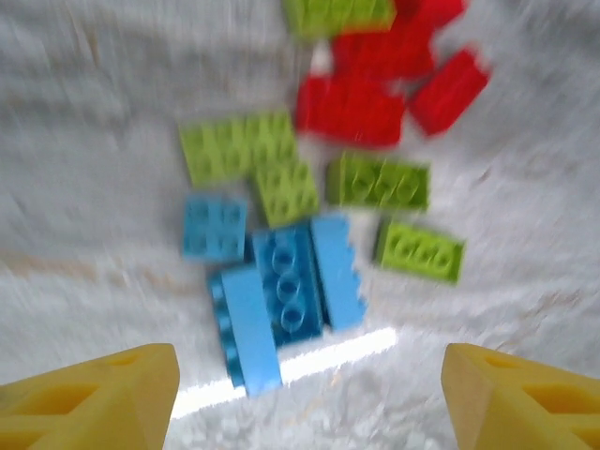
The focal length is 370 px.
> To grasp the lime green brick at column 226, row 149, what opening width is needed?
0.033 metres
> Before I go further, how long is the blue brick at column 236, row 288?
0.064 metres
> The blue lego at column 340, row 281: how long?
0.062 metres
